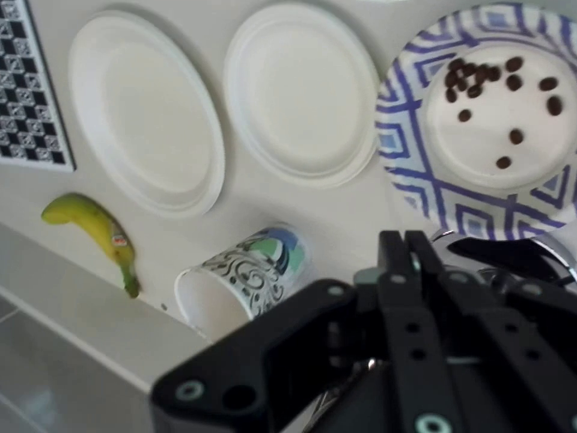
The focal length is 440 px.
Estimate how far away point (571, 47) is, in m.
0.234
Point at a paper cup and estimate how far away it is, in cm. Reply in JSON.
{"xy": [235, 290], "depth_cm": 35.1}
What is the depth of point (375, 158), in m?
0.358
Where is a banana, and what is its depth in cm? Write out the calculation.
Location: (73, 208)
Edges: (56, 199), (134, 268)
Size in the image = sqrt((134 - 56)^2 + (268 - 199)^2) = 104 px
Actual size ≈ 14.3 cm
Distance = focal length * actual size / size in the image = 440 * 14.3 / 104 = 60.5 cm
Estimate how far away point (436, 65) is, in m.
0.292
